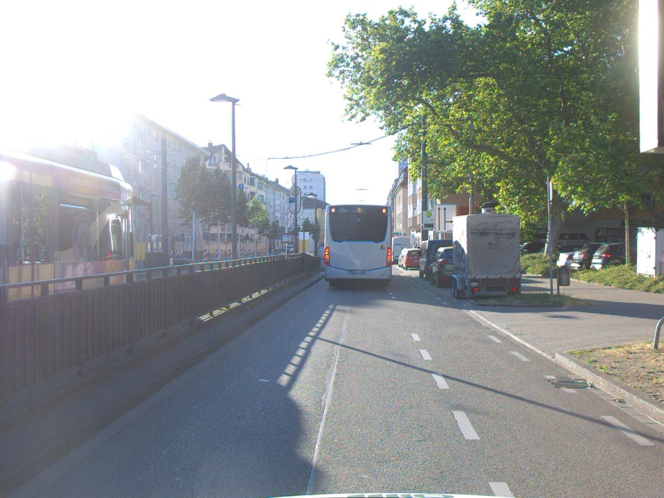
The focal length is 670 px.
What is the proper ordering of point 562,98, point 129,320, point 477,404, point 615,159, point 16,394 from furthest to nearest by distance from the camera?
point 562,98 → point 615,159 → point 129,320 → point 477,404 → point 16,394

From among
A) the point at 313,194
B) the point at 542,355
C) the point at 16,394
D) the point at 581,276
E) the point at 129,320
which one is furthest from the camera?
the point at 313,194

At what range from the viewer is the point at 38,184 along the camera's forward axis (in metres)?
11.4

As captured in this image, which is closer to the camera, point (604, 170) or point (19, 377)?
point (19, 377)

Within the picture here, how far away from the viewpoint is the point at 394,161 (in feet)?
179

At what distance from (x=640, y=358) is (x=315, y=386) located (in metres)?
4.47

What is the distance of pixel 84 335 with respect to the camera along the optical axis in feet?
21.8

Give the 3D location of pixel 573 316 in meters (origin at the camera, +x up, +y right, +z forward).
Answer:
(-1.44, 5.36, 14.65)

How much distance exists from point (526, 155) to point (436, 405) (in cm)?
3128

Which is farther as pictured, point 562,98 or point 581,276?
point 562,98

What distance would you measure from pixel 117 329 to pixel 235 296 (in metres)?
6.85

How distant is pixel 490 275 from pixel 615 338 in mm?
8672

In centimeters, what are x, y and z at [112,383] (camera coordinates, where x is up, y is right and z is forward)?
(-131, -224, 697)

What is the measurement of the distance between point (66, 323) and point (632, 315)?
12.5 metres

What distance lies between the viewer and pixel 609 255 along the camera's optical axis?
28.3 metres

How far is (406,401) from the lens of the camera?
677 centimetres

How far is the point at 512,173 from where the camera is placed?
36248 millimetres

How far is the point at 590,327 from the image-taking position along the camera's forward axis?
12.8m

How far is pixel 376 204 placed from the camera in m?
24.3

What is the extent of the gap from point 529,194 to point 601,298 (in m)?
17.1

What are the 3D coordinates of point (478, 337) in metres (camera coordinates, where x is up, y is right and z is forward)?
(-1.49, 2.61, 11.81)

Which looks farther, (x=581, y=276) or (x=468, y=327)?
(x=581, y=276)

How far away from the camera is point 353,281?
2580 cm
